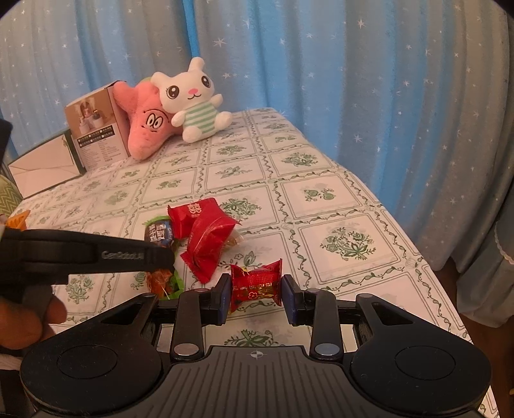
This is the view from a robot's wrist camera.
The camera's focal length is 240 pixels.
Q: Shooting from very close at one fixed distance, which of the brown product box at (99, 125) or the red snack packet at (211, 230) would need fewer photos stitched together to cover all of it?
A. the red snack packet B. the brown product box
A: A. the red snack packet
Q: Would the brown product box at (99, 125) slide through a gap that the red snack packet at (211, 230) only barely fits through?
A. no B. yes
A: A. no
